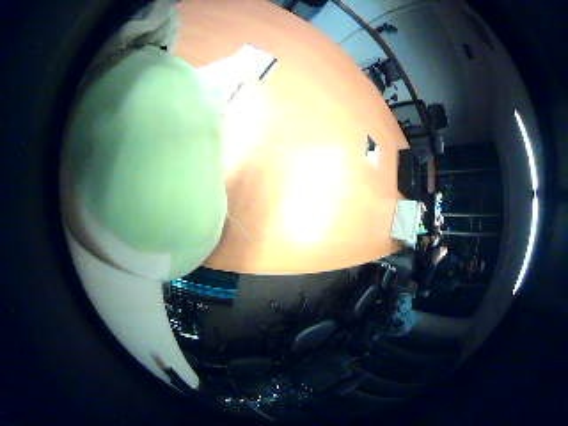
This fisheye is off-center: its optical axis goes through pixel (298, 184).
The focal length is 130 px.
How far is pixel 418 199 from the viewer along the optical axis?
114.4 cm

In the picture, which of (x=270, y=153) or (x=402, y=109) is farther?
(x=402, y=109)

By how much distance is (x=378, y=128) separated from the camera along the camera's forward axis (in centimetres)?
86.2

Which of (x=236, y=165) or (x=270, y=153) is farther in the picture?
(x=270, y=153)

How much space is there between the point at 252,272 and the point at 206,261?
0.148m

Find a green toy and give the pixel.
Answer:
(146, 169)

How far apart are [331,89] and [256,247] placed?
0.785 m

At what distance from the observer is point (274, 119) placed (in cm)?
42.4

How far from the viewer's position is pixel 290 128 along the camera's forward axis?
0.455 m

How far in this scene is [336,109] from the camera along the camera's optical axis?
1.983ft

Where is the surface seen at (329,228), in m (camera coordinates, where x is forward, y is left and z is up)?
(0.536, -0.127, -0.198)

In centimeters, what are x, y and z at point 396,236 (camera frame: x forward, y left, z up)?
(86.5, -79.2, -45.1)

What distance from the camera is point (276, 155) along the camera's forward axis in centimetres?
42.3

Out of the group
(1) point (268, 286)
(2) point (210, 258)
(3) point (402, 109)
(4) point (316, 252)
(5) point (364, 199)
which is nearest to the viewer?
(2) point (210, 258)

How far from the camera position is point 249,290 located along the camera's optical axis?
3.310 ft

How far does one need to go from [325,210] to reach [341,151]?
285mm

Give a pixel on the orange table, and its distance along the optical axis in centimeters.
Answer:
[309,194], 48.9 centimeters

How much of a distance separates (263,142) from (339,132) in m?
0.388

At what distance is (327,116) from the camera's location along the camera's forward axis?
0.565 m
